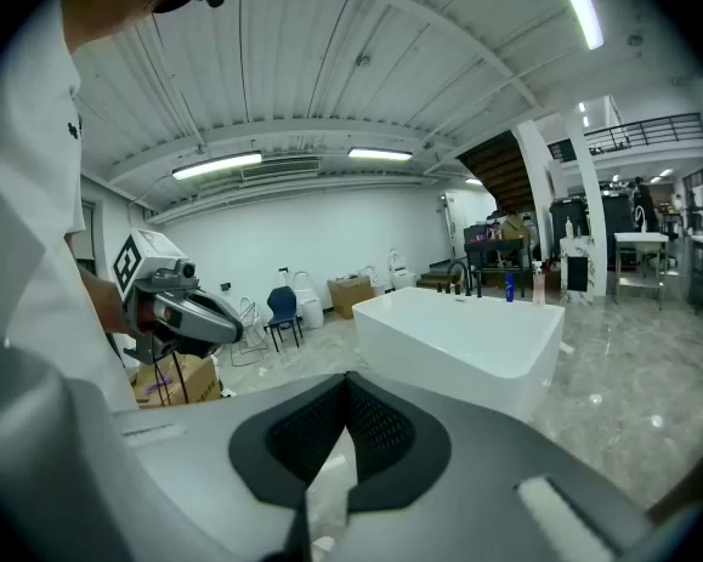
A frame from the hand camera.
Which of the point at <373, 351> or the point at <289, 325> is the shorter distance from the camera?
the point at <373, 351>
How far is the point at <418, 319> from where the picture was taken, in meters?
approx. 1.15 meters
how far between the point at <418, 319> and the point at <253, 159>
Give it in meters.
approx. 2.66 meters
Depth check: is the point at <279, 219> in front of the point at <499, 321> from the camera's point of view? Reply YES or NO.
NO
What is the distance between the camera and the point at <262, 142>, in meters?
approx. 2.10 meters
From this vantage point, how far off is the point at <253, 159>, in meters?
approx. 1.99 meters
